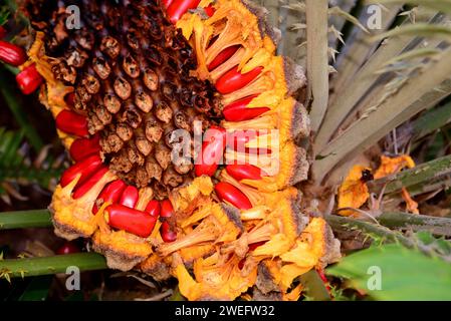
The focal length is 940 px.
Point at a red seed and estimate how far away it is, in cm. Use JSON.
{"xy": [131, 220], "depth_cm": 67.3}
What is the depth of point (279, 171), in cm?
67.7
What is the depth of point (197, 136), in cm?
67.8
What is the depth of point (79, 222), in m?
0.688
